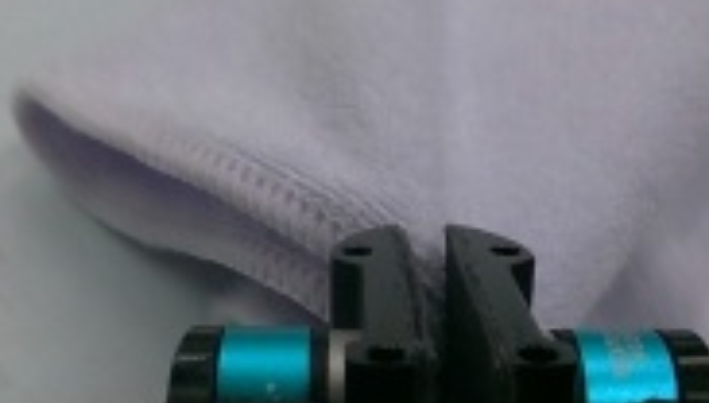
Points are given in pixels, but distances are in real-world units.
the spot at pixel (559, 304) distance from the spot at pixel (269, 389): 7 cm
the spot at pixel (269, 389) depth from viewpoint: 8 cm
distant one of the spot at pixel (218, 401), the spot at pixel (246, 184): The spot at pixel (246, 184)
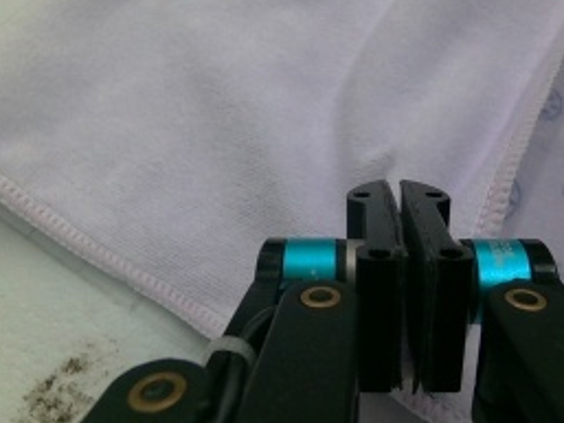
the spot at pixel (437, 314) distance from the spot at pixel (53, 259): 13 cm
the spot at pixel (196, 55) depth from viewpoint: 20 cm
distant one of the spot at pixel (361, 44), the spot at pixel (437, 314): The spot at pixel (361, 44)
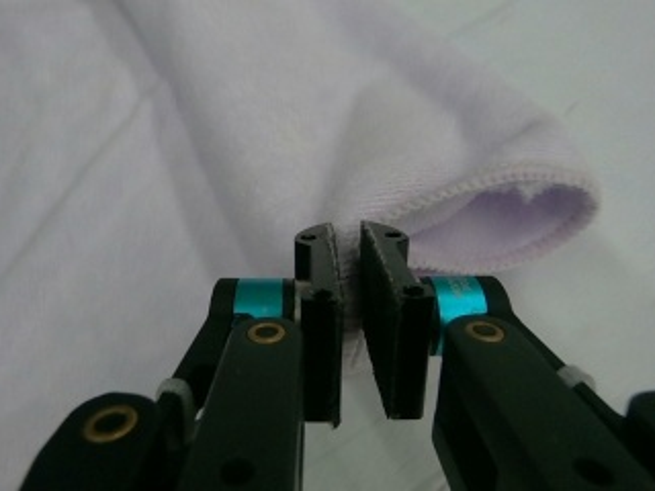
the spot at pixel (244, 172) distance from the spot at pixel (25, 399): 11 cm
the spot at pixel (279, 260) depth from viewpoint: 15 cm
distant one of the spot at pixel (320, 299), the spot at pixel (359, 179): The spot at pixel (359, 179)
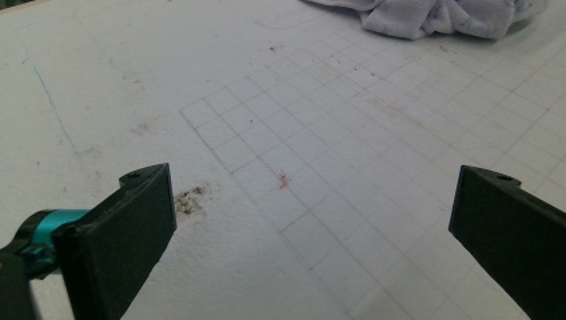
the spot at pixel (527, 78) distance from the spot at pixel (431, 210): 15 cm
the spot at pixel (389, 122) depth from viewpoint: 19 cm
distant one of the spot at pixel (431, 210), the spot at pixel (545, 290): The spot at pixel (431, 210)
